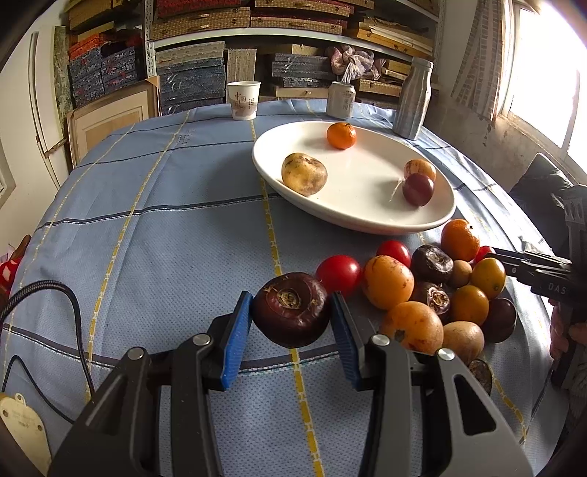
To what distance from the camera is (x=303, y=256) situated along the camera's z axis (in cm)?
18.6

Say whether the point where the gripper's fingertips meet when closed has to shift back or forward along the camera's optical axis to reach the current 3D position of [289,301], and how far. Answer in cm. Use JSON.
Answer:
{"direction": "back", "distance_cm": 1.9}

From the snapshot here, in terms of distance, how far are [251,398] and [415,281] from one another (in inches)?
6.07

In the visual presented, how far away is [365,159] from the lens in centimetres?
31.1

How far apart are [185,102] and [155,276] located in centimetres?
128.9

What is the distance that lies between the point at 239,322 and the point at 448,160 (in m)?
0.534

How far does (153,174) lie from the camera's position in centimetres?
26.2

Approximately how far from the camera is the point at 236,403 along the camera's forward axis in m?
0.105

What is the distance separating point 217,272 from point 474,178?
50.8 centimetres

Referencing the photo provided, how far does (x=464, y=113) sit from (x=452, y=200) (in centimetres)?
155.8

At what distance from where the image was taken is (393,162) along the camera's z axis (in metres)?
0.312

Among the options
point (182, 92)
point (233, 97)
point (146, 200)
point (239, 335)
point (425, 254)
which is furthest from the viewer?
point (182, 92)

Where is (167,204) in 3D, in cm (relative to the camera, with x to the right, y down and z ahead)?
(-13.6, -4.2, 22.1)

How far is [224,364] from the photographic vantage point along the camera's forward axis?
6.8cm

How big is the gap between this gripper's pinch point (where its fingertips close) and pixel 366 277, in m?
0.055

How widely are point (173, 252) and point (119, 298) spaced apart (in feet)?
0.213

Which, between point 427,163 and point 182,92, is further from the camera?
point 182,92

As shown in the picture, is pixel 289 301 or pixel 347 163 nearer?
pixel 289 301

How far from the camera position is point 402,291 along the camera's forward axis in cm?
13.3

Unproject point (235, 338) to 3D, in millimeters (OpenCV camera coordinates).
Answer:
(-22, 39, 83)

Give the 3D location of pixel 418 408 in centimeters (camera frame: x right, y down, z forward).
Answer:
(8.4, 11.0, 9.9)

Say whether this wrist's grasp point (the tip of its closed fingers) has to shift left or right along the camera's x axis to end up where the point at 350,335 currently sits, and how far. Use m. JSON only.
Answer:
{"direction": "right", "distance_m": 0.024}

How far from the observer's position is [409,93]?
0.376 m

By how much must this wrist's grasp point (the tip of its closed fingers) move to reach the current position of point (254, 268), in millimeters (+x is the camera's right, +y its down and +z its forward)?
(-28, -14, 45)

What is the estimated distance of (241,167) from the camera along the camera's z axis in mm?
278

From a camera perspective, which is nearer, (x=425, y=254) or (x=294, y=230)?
(x=425, y=254)

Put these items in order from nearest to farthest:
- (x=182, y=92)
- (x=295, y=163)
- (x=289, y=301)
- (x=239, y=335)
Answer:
(x=239, y=335)
(x=289, y=301)
(x=295, y=163)
(x=182, y=92)
